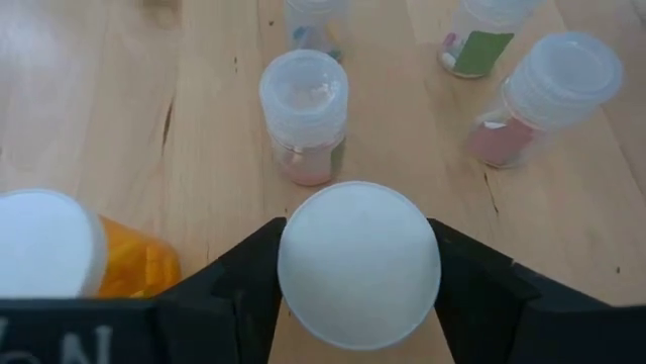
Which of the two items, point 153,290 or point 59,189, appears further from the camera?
point 59,189

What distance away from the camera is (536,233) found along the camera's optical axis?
0.156 metres

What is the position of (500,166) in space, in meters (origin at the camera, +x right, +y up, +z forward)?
(0.092, 0.008, 0.166)

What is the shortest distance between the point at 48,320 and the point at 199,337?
0.021 meters

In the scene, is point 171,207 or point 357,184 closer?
point 357,184

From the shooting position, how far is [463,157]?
0.170m

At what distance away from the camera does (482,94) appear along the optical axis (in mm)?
184

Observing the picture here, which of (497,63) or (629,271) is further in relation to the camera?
(497,63)

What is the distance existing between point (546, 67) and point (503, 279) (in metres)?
0.092

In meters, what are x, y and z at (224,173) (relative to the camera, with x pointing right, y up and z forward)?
(-0.049, 0.004, 0.167)

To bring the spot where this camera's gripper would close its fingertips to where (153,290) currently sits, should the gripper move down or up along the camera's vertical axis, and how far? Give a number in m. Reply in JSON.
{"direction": "down", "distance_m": 0.022}

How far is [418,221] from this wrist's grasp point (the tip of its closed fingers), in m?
0.032

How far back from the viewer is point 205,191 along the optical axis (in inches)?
6.42

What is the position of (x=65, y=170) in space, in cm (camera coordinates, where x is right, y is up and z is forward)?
(-13.3, 0.6, 16.7)

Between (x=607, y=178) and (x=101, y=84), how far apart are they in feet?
0.920

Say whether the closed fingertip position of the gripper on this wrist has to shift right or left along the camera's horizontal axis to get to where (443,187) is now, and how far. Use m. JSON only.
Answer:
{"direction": "right", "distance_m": 0.051}

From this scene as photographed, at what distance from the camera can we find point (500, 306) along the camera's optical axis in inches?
2.59

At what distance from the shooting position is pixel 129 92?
0.184 meters

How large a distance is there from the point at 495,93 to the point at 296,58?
0.419ft

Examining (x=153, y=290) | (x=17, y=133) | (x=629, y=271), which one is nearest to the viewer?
(x=153, y=290)

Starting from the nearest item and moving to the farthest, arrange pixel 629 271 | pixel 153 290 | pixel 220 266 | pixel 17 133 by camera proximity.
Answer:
1. pixel 220 266
2. pixel 153 290
3. pixel 629 271
4. pixel 17 133

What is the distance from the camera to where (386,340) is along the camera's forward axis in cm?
7.1

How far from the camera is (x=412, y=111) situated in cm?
18.0

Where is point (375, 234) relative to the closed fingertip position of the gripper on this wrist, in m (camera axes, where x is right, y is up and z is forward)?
(0.003, 0.006, -0.031)

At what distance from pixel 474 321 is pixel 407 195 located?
0.301 ft

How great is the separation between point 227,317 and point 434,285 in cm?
4.7

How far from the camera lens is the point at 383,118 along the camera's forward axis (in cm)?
17.8
